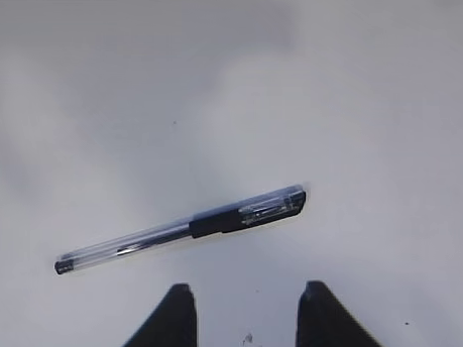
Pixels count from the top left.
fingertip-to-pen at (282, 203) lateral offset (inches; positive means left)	-1.0
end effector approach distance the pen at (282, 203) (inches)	5.9
